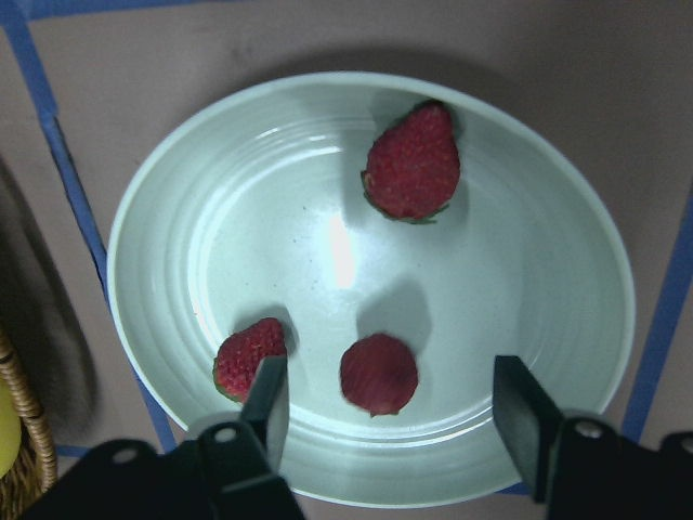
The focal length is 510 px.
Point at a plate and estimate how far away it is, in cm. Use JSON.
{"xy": [520, 249], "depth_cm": 18.2}
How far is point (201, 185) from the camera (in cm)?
18.4
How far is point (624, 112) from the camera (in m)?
0.163
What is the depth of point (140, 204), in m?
0.184
